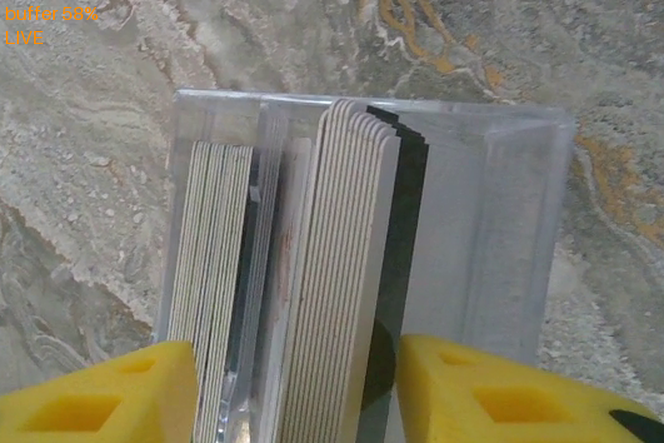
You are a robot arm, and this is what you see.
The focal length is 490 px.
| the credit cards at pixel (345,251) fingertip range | 0.025 meters. |
